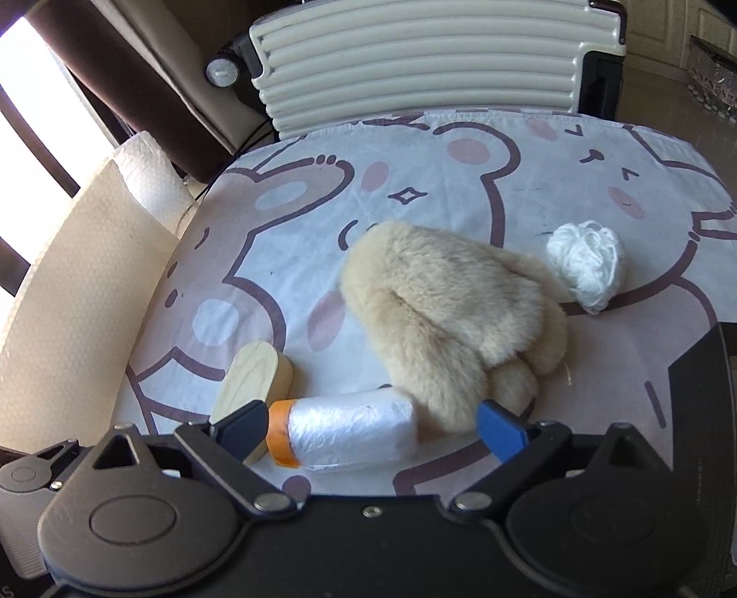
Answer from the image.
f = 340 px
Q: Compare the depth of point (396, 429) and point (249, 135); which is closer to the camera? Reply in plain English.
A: It looks like point (396, 429) is nearer.
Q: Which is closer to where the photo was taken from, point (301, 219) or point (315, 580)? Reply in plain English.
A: Closer: point (315, 580)
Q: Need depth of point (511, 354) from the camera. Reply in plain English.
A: 15.7 cm.
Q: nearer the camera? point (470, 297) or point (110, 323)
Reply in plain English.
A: It looks like point (470, 297) is nearer.
